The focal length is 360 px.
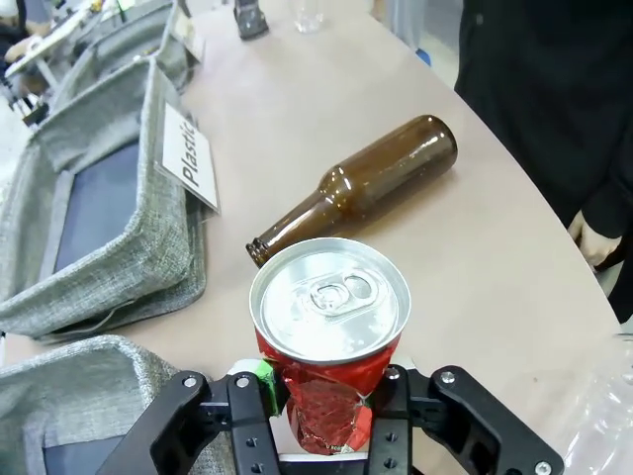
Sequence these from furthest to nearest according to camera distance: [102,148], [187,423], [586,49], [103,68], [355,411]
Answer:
[103,68] → [102,148] → [586,49] → [355,411] → [187,423]

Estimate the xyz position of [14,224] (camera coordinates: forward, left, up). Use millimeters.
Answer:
(301, 340, 24)

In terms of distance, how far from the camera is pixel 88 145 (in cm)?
41.1

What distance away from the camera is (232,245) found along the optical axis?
1.017 feet

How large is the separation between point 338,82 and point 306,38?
16.6cm

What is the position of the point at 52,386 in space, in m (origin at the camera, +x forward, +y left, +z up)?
(0.210, 0.205, -0.109)

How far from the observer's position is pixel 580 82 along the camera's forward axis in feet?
0.906

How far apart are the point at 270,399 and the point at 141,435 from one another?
0.142 ft

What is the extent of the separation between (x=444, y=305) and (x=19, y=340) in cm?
43.2

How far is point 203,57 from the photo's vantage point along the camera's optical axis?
21.51 inches

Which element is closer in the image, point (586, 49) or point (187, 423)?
point (187, 423)

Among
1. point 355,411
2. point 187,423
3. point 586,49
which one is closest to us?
point 187,423

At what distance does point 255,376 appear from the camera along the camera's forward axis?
0.345 feet

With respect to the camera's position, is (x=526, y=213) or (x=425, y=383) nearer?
(x=425, y=383)

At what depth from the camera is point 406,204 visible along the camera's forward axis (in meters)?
0.304

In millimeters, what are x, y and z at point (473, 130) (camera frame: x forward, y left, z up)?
(343, -166, 122)

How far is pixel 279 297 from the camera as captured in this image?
10.6 cm

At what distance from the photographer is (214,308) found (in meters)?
0.279

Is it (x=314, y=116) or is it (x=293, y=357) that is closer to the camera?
(x=293, y=357)

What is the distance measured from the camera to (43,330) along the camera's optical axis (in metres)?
0.242

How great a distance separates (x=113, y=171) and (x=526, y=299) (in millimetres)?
463

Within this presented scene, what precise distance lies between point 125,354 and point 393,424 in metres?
0.160

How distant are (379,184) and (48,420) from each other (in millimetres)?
348
